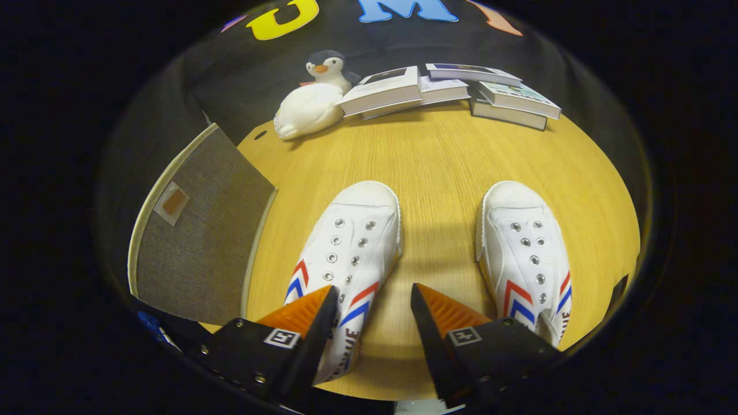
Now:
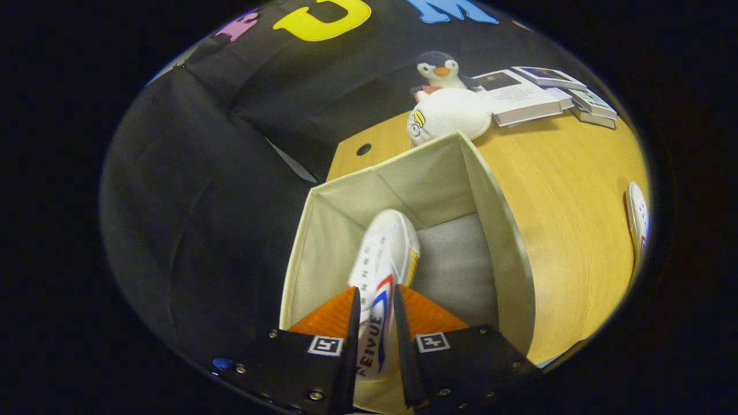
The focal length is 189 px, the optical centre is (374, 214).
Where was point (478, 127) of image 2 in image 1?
[314, 118]
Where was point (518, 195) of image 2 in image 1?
[311, 180]
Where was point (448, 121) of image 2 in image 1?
[290, 113]
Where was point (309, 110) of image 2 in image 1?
[240, 97]
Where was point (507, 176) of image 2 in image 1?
[316, 162]
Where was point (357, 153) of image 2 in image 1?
[255, 138]
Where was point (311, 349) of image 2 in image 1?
on the gripper
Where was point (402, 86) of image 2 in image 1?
hidden
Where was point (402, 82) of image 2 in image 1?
hidden
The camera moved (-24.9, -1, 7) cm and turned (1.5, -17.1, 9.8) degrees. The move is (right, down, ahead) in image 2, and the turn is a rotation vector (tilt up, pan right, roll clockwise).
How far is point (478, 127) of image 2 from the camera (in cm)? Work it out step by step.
Same point in image 1: (314, 118)
Lens distortion: too large to triangulate
Depth by eye ≈ 27.9 cm
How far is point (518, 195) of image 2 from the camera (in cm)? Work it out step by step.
Same point in image 1: (311, 180)
Lens distortion: too large to triangulate
Depth by eye ≈ 23.6 cm
